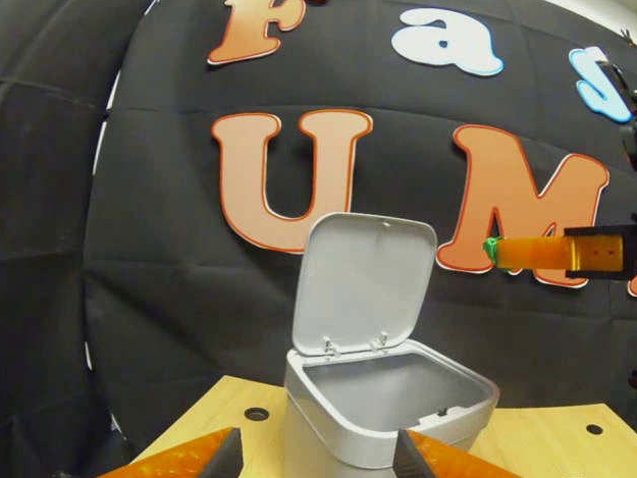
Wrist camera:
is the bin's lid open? Yes, it's open
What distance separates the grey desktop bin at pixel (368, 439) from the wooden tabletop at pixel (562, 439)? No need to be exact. 696 mm
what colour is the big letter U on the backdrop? Orange
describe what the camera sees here A small grey bin with its lid up sits on a light wooden table, with large cut-out letters on a black backdrop behind it and orange gripper fingers in view.
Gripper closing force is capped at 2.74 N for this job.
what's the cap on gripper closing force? 2.74 N
